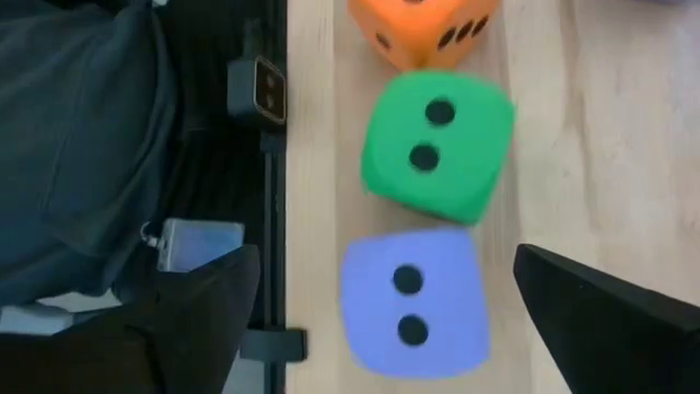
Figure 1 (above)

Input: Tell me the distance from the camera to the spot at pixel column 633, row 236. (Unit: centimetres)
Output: 23.1cm
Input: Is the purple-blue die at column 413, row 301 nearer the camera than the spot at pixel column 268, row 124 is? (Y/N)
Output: Y
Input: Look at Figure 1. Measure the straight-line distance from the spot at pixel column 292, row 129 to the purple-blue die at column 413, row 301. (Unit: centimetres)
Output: 18.6cm
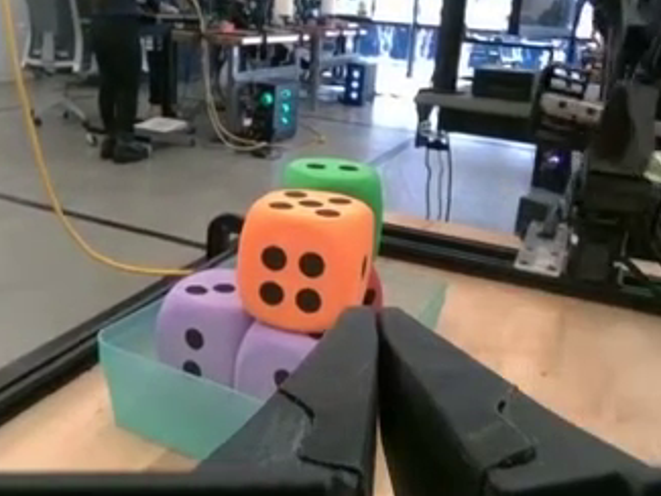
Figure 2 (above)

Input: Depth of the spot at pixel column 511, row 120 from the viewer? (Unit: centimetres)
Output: 113.3cm
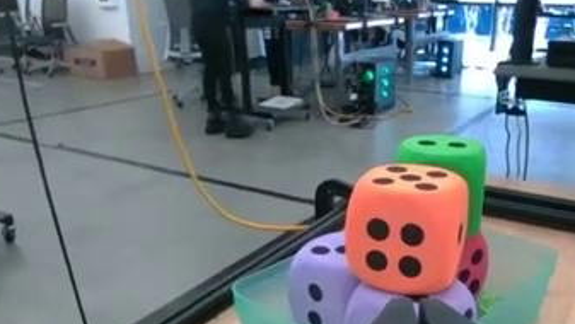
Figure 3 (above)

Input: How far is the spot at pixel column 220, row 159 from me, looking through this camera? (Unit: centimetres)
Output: 382.4cm
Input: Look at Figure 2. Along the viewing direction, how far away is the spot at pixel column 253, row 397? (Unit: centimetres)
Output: 44.1cm
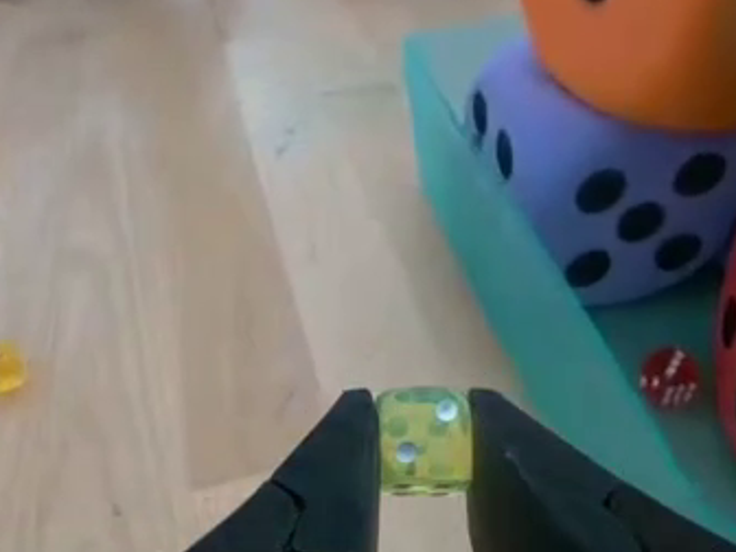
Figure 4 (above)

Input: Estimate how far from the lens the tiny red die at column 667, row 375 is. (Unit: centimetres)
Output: 23.7cm
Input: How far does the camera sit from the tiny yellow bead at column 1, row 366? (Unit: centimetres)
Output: 26.0cm
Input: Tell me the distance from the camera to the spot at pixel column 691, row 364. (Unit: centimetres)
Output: 24.0cm
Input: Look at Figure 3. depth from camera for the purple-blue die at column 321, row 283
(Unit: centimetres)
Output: 45.0cm
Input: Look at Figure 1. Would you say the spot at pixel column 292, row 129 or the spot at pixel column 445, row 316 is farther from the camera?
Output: The spot at pixel column 292, row 129
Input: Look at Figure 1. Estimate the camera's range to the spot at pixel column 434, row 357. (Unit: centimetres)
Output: 18.1cm
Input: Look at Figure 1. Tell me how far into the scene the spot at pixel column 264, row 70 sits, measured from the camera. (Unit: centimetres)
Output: 26.9cm
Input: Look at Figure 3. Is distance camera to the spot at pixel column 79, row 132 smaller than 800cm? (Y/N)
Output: Y
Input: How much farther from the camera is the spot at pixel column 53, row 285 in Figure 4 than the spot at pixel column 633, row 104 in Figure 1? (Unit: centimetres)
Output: 6.3cm
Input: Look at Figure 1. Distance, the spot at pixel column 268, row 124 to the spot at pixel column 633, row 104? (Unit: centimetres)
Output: 26.2cm
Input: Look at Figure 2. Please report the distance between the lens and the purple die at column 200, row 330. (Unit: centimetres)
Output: 45.9cm
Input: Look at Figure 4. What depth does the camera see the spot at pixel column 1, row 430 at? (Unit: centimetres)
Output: 24.4cm
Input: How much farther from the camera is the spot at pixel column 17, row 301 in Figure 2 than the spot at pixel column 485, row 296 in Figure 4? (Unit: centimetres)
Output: 207.2cm
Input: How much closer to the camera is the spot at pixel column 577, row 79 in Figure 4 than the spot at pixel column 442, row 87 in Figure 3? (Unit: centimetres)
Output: 503.5cm
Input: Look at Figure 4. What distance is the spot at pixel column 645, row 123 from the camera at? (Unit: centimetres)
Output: 21.4cm
